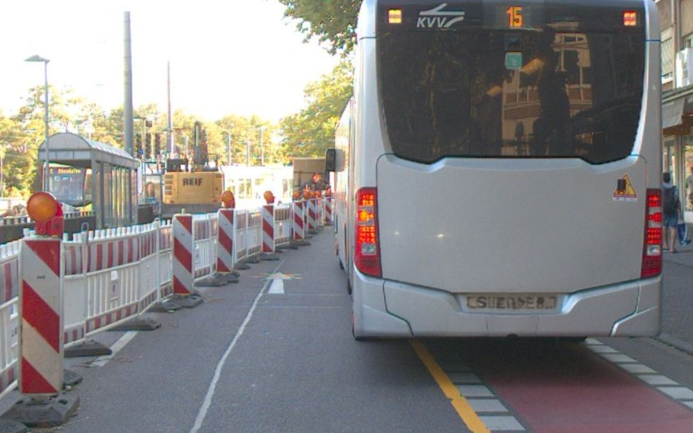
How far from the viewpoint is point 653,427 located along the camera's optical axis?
325 inches

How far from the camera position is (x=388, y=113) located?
979 cm

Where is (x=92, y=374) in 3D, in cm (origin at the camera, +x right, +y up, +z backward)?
(-212, -126, -1083)

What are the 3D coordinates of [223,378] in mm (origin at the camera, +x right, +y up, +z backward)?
(-1000, -1261, -10520)

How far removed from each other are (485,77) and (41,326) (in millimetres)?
3727

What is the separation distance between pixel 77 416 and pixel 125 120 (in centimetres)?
4266

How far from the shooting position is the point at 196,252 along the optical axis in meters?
17.2

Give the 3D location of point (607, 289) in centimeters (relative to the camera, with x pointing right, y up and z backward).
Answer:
(203, -55, -984)

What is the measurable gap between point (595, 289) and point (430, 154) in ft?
5.33

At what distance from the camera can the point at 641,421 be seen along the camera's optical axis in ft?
27.6

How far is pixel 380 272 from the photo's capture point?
389 inches

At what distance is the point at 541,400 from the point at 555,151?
1.82 meters

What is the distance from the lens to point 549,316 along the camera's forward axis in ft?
32.1

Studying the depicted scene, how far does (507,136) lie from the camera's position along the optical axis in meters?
9.79

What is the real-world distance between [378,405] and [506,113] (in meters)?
2.36

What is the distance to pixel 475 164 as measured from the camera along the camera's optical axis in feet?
32.1

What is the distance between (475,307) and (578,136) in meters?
1.49

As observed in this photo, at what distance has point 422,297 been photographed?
984 centimetres
